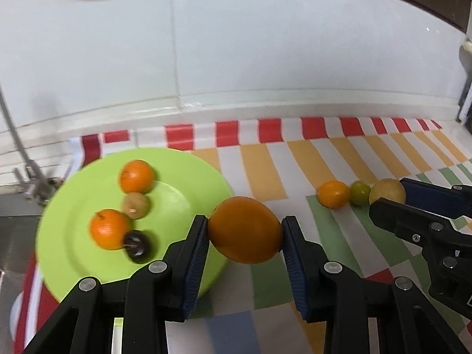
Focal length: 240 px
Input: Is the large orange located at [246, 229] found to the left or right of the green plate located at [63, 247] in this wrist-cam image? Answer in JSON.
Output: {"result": "right"}
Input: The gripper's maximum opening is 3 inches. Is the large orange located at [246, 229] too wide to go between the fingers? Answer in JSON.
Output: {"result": false}
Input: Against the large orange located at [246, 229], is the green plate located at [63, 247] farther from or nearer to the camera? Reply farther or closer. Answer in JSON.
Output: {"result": "farther"}
